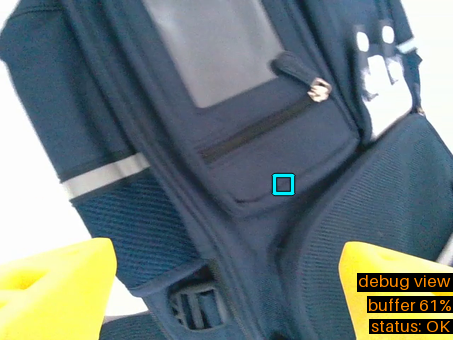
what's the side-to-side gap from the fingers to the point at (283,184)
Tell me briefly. Should be 34 millimetres right.
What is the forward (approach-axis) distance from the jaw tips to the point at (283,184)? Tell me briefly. 78 millimetres.
